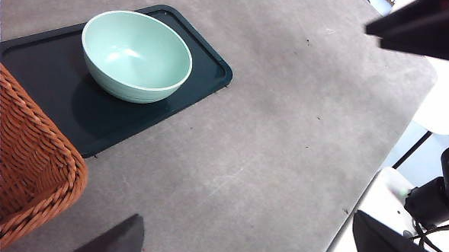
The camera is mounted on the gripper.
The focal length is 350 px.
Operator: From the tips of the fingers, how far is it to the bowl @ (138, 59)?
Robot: 392 mm
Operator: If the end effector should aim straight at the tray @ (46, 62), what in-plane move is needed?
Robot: Left 235 mm and up 14 mm
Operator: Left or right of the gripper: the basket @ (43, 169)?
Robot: Left
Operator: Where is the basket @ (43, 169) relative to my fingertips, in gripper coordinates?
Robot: Left 180 mm, down 59 mm and forward 168 mm
